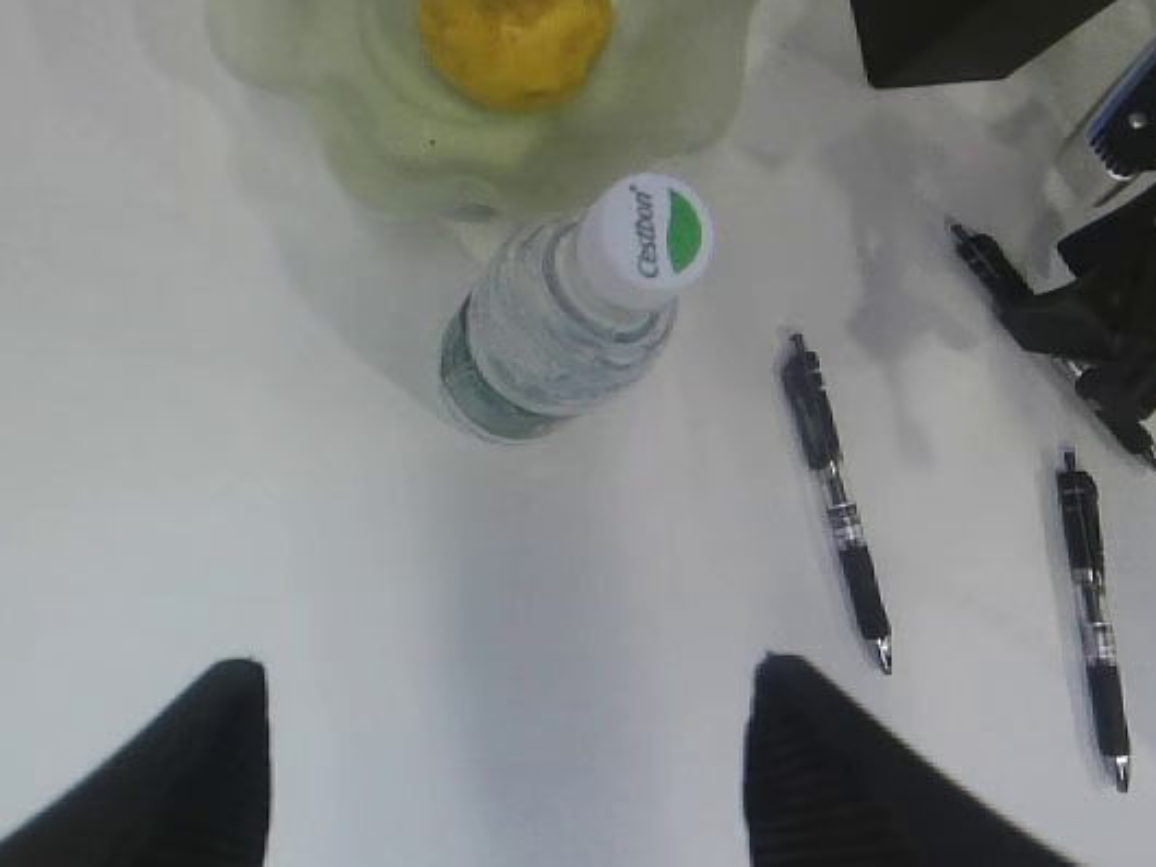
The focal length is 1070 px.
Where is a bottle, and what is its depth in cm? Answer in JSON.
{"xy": [564, 322], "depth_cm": 29.7}
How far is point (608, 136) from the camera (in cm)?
44.3
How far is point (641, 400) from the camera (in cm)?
45.0
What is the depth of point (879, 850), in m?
0.086
